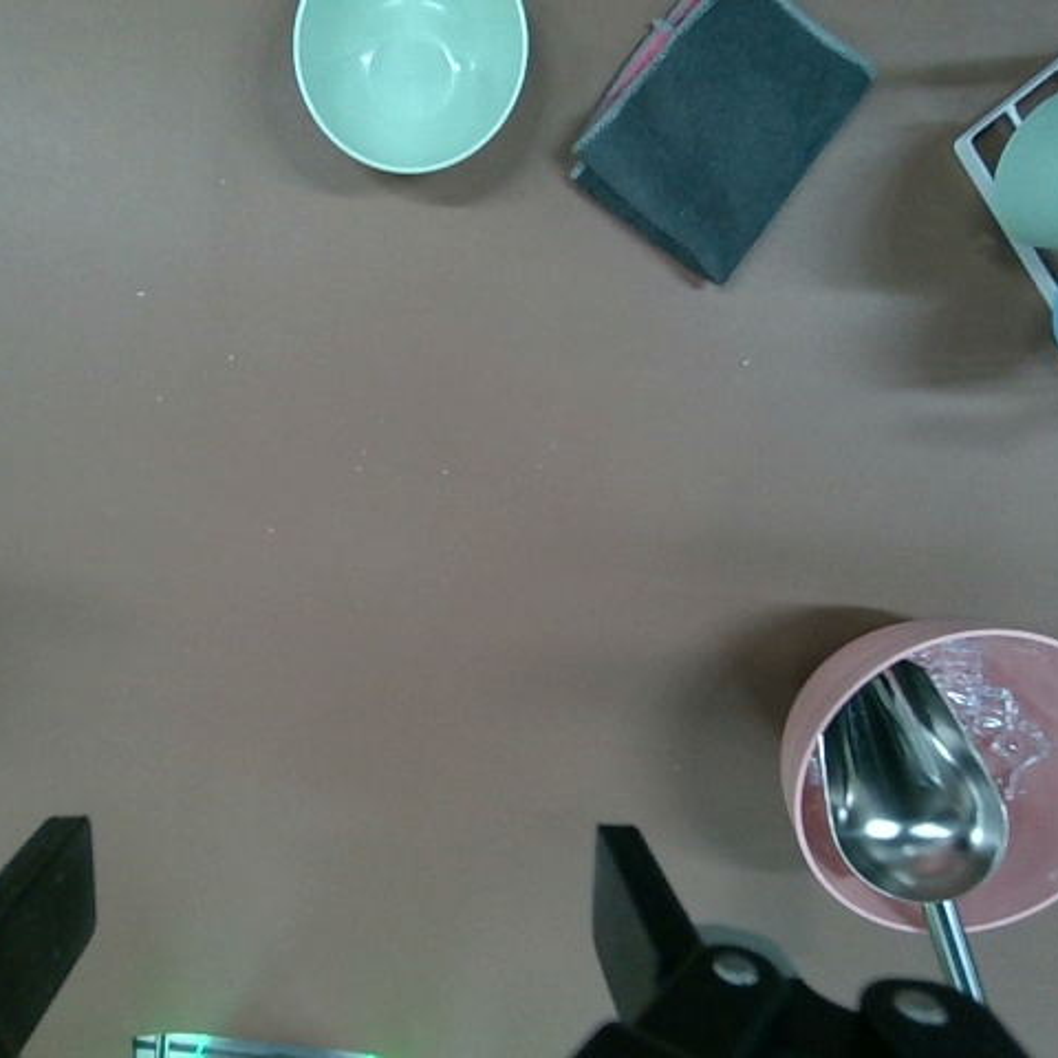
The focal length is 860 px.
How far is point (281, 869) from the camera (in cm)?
62.2
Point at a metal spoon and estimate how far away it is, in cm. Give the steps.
Position in the image: (907, 805)
Endpoints: (864, 878), (1000, 798)
Size in pixels = √((1000 - 864)² + (878 - 798)²) = 158 px
True size ≈ 9.4 cm
Depth = focal length · true size / size in pixels = 860 · 9.4 / 158 = 51.2 cm
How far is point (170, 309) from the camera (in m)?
0.52
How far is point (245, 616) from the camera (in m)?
0.57
